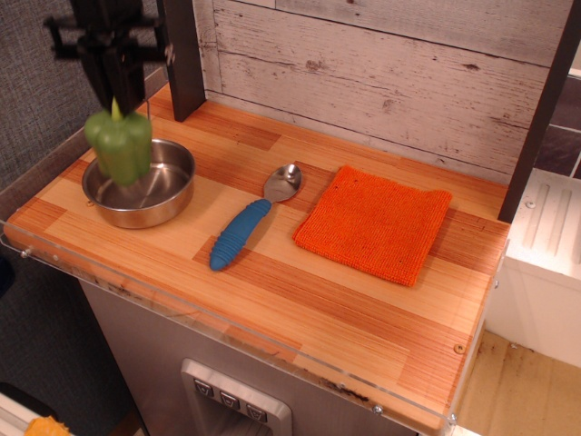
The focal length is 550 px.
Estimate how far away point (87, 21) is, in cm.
38.6
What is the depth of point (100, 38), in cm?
41.3
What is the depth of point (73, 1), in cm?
38.0
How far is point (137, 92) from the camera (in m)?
0.429
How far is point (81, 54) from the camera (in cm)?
40.3
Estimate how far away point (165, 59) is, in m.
0.391
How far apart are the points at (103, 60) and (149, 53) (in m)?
0.043
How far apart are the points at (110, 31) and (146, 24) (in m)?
0.028
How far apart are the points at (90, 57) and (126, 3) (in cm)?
4.7
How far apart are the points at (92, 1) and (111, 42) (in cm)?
4.6
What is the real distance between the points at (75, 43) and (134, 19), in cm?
6.1
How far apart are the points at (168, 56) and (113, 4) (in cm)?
5.1
